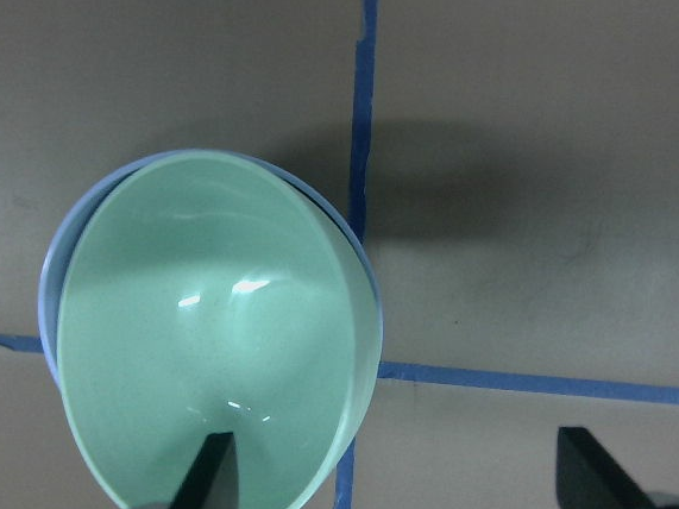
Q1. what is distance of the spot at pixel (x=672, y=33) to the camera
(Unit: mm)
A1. 271 mm

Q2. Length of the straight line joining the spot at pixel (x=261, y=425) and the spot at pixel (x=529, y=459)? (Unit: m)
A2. 0.156 m

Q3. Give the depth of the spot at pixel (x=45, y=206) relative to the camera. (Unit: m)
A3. 0.310 m

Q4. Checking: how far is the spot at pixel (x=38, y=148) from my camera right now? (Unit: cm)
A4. 30.4 cm

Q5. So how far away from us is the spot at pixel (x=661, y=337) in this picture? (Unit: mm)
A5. 298 mm

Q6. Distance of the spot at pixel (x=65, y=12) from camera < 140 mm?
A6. no

